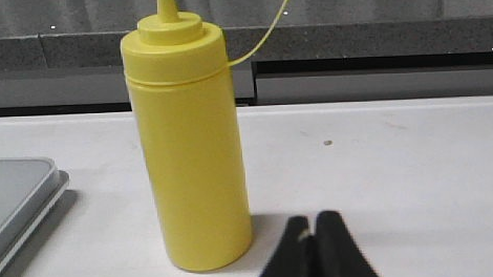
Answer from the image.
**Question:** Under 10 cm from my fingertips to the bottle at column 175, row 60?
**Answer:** No

